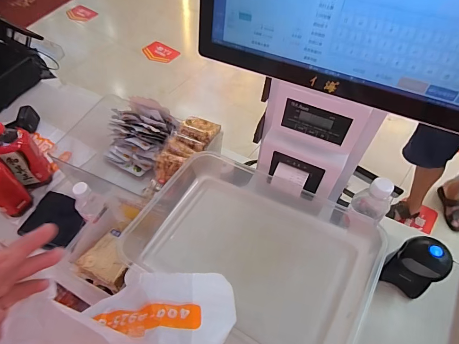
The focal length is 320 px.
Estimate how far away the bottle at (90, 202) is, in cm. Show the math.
Opposite edges: (74, 184), (98, 216)
Actual size ≈ 8.8 cm
Size in pixels = √((98 - 74)² + (216 - 184)²) = 40 px
Depth = focal length · actual size / size in pixels = 320 · 8.8 / 40 = 70.4 cm
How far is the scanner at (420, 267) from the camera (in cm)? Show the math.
Opposite edges: (393, 286), (442, 243)
Actual size ≈ 13.2 cm
Size in pixels = √((442 - 393)² + (286 - 243)²) = 65 px
Depth = focal length · actual size / size in pixels = 320 · 13.2 / 65 = 65.0 cm
